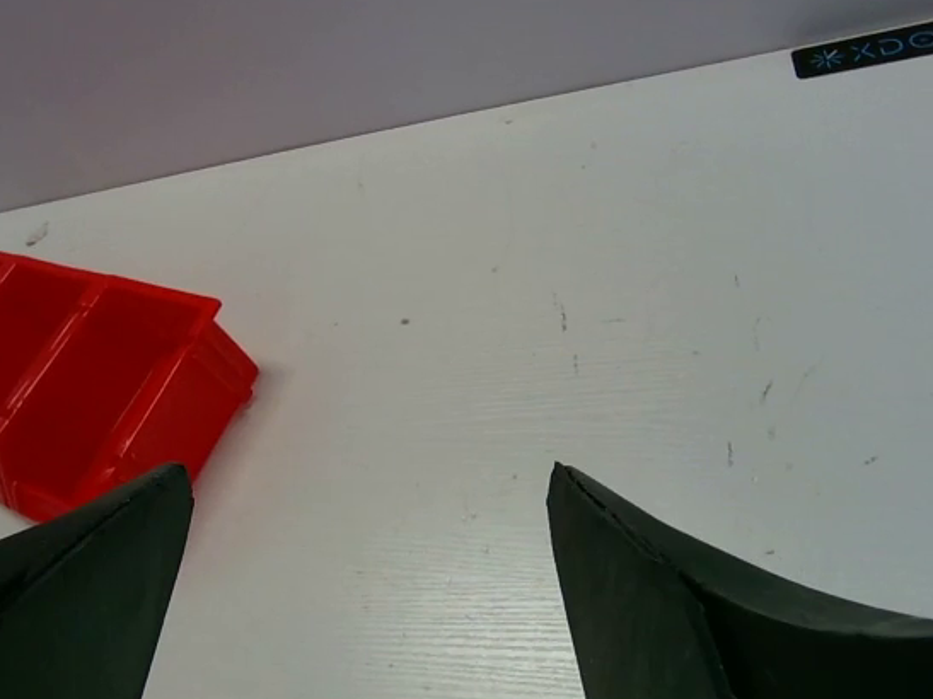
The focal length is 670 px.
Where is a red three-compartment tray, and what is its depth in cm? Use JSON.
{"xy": [45, 381], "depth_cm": 46.6}
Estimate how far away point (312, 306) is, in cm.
52.1
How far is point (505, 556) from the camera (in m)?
0.372
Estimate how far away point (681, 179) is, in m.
0.462
